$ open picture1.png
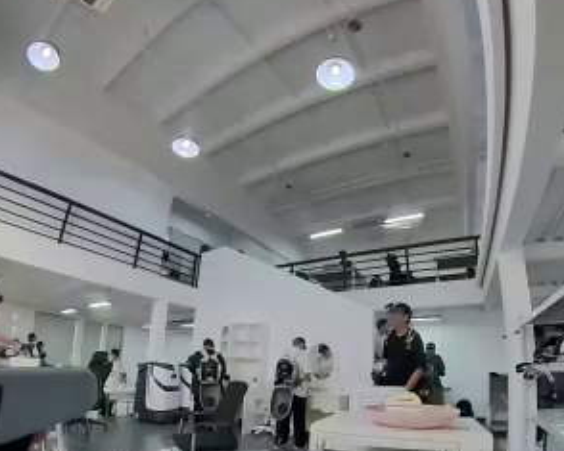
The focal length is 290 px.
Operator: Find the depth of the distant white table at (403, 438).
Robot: 0.48 m
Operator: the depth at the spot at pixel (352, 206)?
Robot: 7.84 m
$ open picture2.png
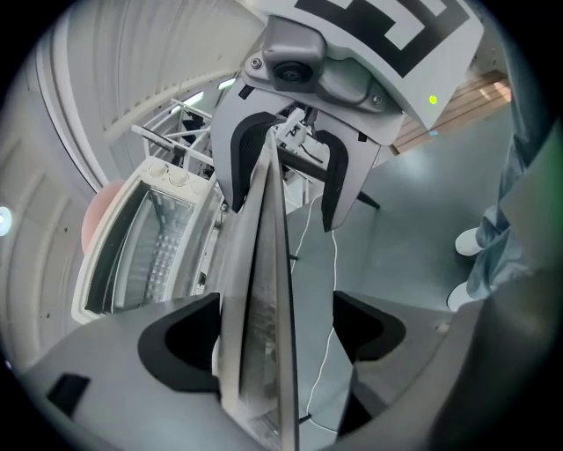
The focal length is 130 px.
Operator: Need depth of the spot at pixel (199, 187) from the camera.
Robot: 0.30 m
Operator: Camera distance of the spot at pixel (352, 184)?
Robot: 0.11 m
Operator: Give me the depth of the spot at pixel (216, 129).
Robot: 0.08 m
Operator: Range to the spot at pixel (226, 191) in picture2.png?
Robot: 0.11 m
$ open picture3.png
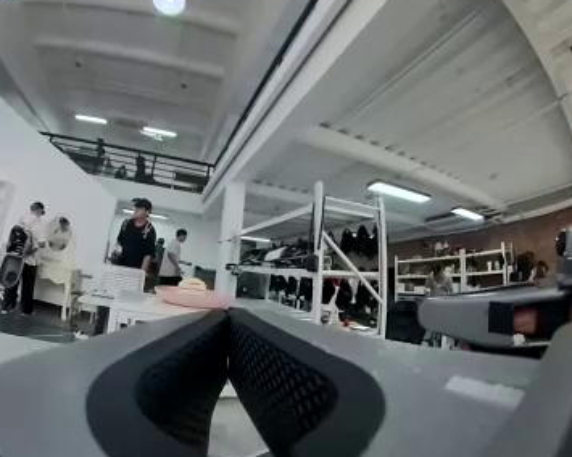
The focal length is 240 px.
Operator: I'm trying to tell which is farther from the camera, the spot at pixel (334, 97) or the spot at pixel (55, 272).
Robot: the spot at pixel (55, 272)
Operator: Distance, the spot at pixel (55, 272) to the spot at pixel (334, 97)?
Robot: 4.22 m
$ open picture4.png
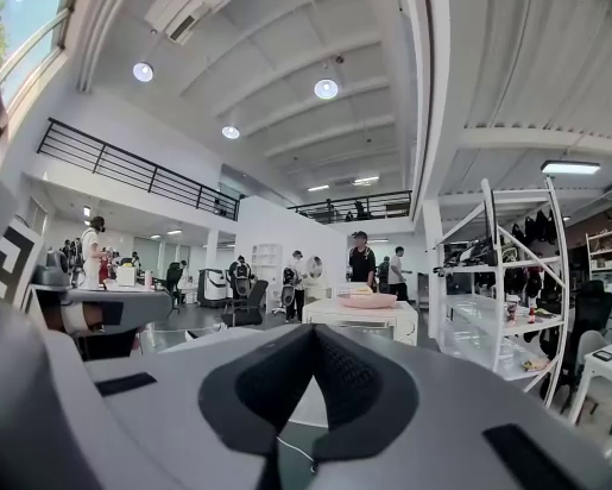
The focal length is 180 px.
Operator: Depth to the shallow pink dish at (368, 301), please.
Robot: 0.60 m
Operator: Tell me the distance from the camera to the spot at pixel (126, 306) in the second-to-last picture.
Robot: 0.53 m
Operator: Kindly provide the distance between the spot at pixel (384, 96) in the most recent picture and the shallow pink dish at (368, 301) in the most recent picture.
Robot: 5.73 m
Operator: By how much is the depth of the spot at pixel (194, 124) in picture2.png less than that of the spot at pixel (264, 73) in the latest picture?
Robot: 2.38 m
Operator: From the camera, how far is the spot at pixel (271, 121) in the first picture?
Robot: 6.04 m
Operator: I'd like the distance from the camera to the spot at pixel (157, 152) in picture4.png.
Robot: 3.91 m
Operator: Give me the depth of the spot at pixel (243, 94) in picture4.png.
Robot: 4.09 m
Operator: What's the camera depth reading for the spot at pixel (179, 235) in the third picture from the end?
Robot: 0.42 m
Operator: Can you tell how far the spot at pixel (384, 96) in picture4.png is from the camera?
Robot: 3.84 m
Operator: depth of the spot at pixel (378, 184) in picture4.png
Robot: 7.27 m
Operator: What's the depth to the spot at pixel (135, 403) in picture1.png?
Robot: 4.10 m
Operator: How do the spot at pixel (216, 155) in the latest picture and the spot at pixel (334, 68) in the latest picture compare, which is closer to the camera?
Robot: the spot at pixel (334, 68) in the latest picture
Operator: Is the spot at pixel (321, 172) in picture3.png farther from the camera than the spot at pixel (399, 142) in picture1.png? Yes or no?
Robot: no
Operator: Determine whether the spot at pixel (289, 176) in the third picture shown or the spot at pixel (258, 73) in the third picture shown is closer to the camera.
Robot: the spot at pixel (289, 176) in the third picture shown
